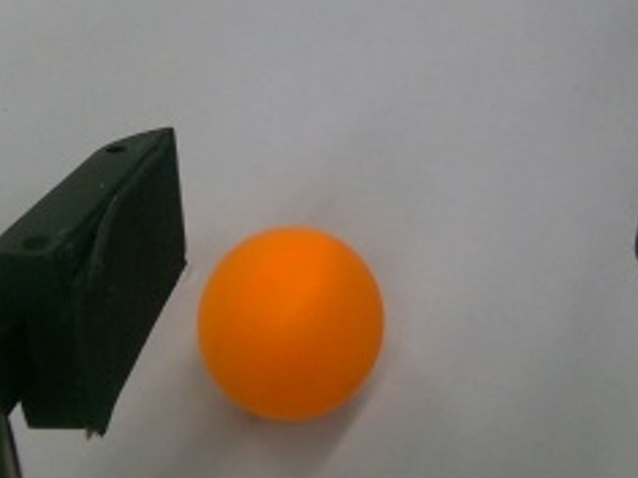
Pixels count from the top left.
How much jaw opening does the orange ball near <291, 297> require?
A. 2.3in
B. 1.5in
B.
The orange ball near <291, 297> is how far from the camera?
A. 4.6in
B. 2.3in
A.
